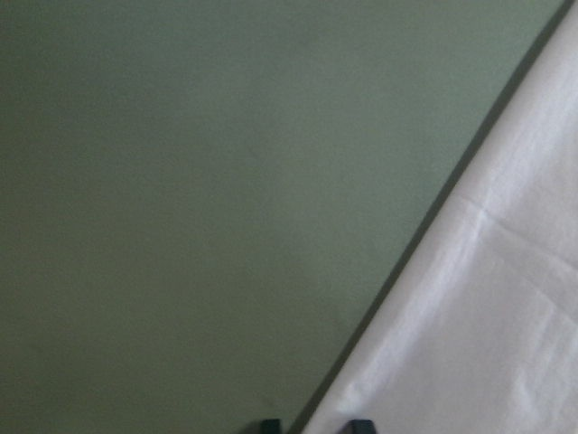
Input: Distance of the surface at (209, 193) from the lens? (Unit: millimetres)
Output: 158
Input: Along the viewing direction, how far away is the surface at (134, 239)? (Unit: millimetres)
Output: 155
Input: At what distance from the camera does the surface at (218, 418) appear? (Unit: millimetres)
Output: 147
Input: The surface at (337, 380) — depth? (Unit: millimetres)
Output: 150
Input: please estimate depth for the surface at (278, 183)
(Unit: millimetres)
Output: 159
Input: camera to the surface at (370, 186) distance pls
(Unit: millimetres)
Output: 160
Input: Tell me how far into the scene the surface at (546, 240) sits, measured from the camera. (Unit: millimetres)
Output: 158
